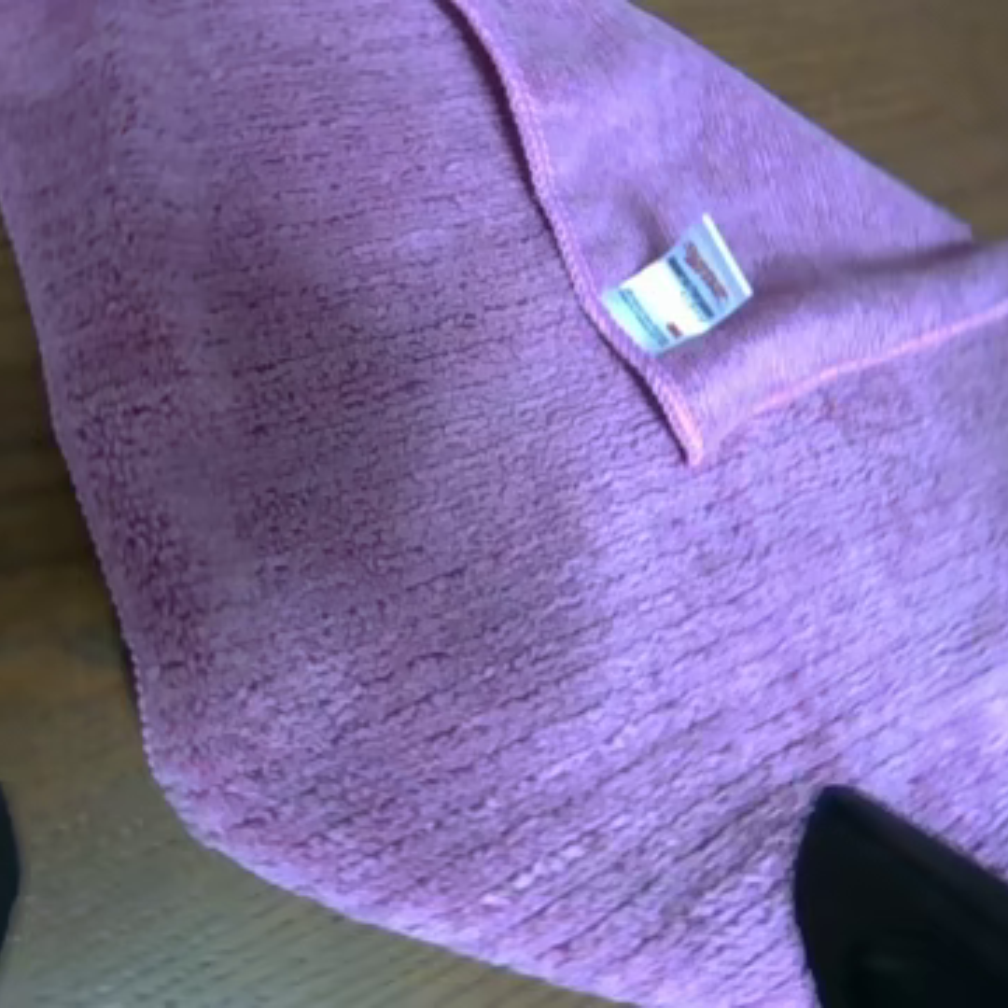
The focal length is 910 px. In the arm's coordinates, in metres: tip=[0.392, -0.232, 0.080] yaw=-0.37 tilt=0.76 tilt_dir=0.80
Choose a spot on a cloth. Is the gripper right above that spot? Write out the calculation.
Cloth: pixel (567, 589)
Spot straight below the gripper: (236, 778)
Error right in the picture ≈ 0.072 m
Error up in the picture ≈ 0.040 m
Picture right, in the arm's axes = (cos(yaw), sin(yaw)) = (cos(-0.37), sin(-0.37)) = (0.932, -0.362)
Picture up, in the arm's axes = (-sin(yaw), cos(yaw)) = (0.362, 0.932)
Move = error right × picture right + error up × picture up = 0.072 × (0.932, -0.362) + 0.040 × (0.362, 0.932) = (0.082, 0.011) m
Target = tip + move = (0.392, -0.232) + (0.082, 0.011) = (0.474, -0.221) m
Distance to move = √(0.082² + 0.011²) = 0.083 m
Lined up (within 0.02 m)? 0.083 ≥ 0.02, so no
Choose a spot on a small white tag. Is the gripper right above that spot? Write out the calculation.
Small white tag: pixel (684, 292)
Spot straight below the gripper: (236, 778)
Error right in the picture ≈ 0.106 m
Error up in the picture ≈ 0.115 m
Picture right, in the arm's axes = (cos(yaw), sin(yaw)) = (cos(-0.37), sin(-0.37)) = (0.932, -0.362)
Picture up, in the arm's axes = (-sin(yaw), cos(yaw)) = (0.362, 0.932)
Move = error right × picture right + error up × picture up = 0.106 × (0.932, -0.362) + 0.115 × (0.362, 0.932) = (0.140, 0.069) m
Target = tip + move = (0.392, -0.232) + (0.140, 0.069) = (0.532, -0.163) m
Distance to move = √(0.140² + 0.069²) = 0.156 m
Lined up (within 0.02 m)? 0.156 ≥ 0.02, so no
